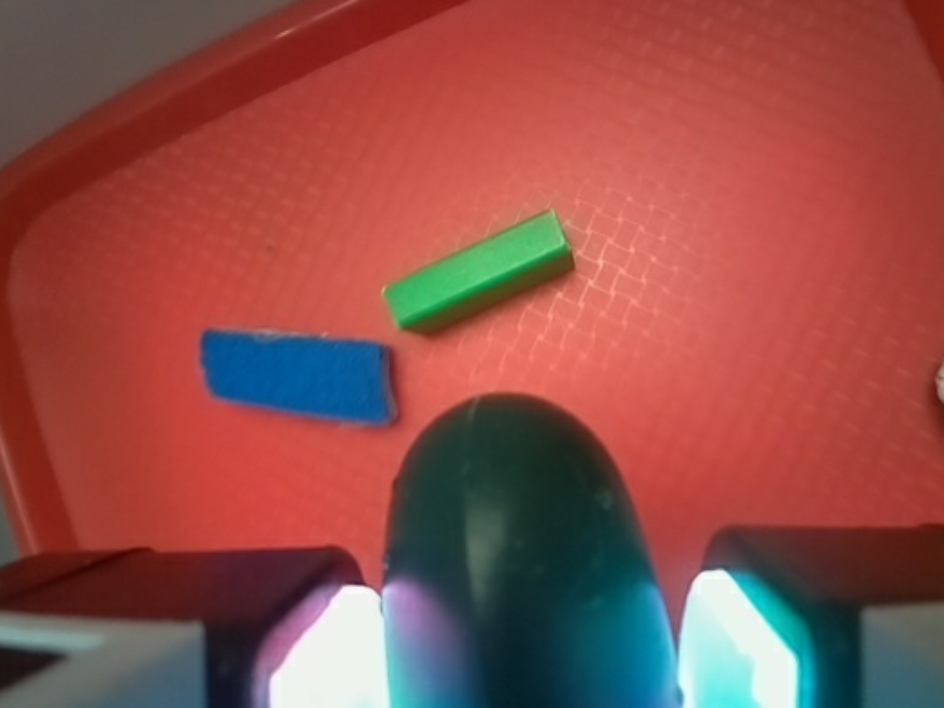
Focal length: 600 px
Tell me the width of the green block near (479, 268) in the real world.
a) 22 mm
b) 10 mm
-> a
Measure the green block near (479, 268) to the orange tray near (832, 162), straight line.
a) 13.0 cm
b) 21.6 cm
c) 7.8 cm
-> a
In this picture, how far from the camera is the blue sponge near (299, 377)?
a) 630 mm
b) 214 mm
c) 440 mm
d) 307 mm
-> b
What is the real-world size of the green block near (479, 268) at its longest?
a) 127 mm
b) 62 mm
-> b
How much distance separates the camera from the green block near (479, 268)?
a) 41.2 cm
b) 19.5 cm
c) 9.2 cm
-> b
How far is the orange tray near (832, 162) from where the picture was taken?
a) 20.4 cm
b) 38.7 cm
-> a
